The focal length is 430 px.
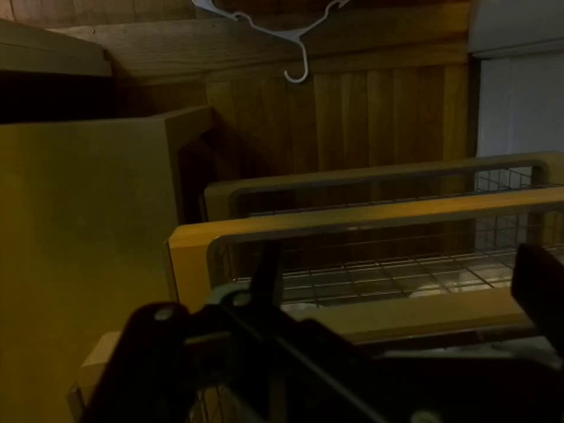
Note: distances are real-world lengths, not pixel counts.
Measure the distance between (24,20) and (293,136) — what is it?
0.634 meters

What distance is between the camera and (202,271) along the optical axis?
0.459 metres

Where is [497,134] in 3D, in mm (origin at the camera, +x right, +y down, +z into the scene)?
(511, -183, 985)

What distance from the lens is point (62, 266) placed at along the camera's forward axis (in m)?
0.648

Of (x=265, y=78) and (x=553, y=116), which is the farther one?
(x=265, y=78)

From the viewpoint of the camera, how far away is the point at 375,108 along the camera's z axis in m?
1.042

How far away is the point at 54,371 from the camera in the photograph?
0.695 metres

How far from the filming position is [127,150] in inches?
23.66

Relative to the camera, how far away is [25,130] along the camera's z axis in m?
0.602

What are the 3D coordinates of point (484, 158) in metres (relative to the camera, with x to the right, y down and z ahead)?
(0.355, -0.092, 0.730)

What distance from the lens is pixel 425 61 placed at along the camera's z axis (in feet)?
3.323

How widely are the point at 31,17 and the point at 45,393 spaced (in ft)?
2.555

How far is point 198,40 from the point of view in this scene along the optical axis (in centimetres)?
99.3

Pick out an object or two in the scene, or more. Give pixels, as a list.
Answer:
- drawer (441, 315)
- white hanger (292, 35)

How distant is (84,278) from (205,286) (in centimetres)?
28.0

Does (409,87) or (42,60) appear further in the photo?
(409,87)

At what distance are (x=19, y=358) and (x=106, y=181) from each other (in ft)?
1.044
